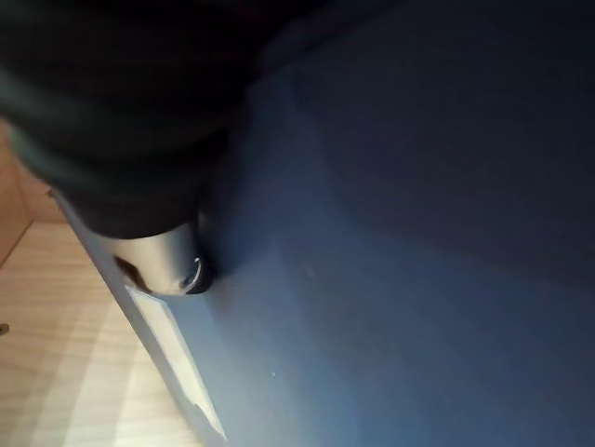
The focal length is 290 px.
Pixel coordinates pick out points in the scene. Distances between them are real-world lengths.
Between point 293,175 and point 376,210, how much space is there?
2.2cm

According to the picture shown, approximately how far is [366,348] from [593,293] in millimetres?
49

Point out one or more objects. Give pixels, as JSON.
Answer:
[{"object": "blue folder", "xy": [408, 234]}]

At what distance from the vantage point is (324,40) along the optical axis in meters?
0.053

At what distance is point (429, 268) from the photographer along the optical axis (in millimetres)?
61

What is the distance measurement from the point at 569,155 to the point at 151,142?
0.074 m

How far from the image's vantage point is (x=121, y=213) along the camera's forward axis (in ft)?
0.265

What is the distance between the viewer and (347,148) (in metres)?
0.060

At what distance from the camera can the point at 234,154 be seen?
7.9 cm

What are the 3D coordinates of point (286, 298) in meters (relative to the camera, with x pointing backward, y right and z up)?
(-0.093, 0.001, -0.019)

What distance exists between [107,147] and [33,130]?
0.58 inches

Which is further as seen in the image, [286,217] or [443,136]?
[286,217]

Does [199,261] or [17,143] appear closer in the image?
[17,143]

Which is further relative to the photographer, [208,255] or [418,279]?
[208,255]

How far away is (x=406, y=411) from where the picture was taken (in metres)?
0.087

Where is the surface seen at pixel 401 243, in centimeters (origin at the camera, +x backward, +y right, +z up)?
(-6.2, 2.5, -0.1)

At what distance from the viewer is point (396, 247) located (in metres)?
0.063

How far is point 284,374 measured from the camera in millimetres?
114
